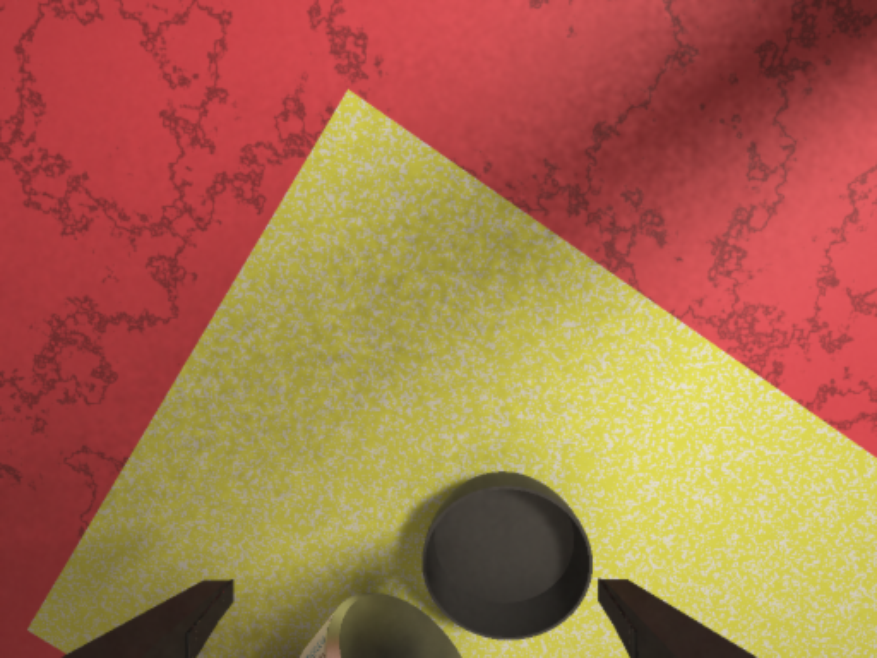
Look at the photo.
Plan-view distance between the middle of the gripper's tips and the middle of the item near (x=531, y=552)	6.2 centimetres
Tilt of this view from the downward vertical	11 degrees
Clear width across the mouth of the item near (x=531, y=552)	7.6 centimetres
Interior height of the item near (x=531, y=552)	2.0 centimetres
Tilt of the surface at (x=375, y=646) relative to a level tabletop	90 degrees
